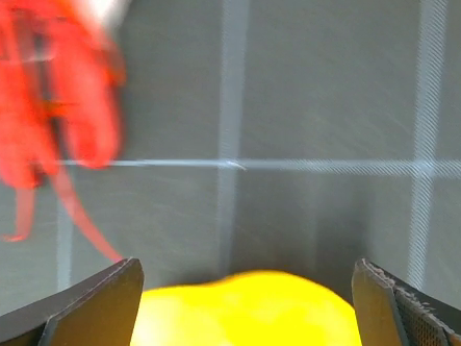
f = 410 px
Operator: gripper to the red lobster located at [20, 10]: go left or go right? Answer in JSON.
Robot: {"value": "left"}
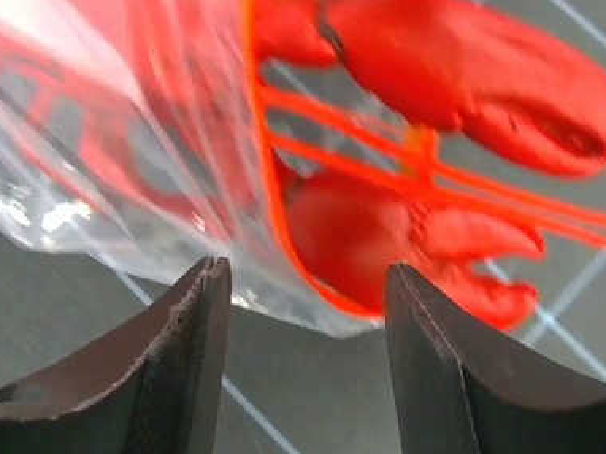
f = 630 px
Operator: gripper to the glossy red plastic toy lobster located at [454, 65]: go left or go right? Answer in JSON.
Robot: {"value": "right"}
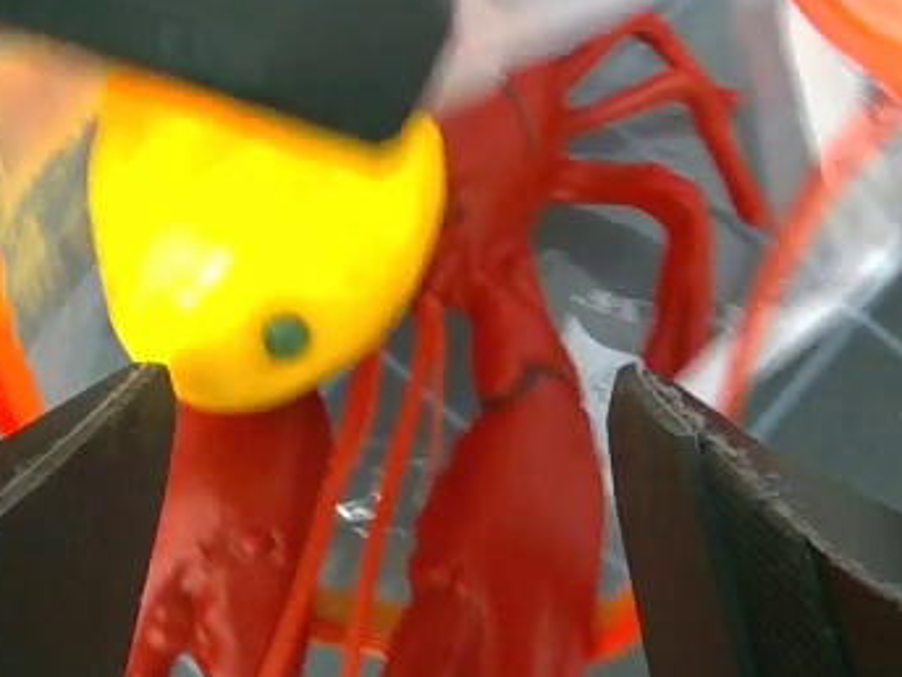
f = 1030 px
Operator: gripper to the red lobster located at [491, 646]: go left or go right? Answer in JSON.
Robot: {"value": "right"}
